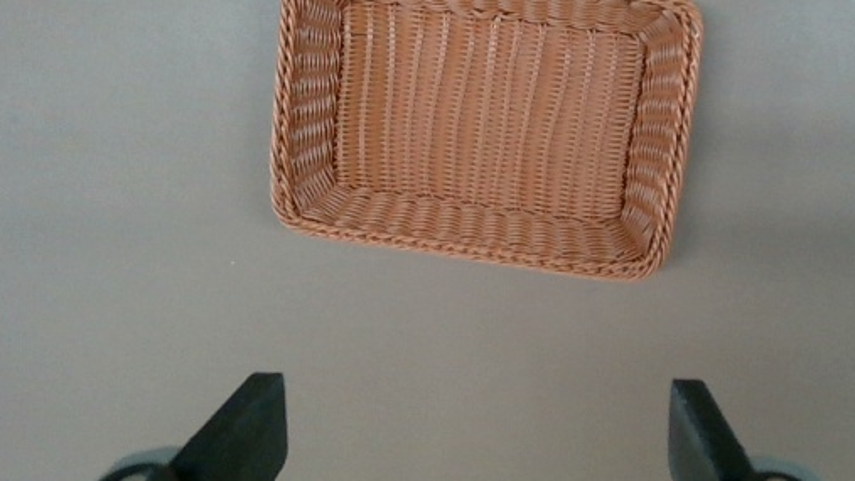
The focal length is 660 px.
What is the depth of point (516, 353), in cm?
63.2
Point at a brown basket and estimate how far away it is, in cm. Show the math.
Position in the image: (478, 110)
Edges: (278, 83), (687, 140)
Apparent span = sqrt((687 - 278)^2 + (140 - 83)^2) = 413 px
Real span: about 34.3 cm
Distance from the camera = focal length * real span / apparent span = 660 * 34.3 / 413 = 54.8 cm
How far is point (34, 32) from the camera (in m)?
0.602
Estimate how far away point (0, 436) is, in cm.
66.7
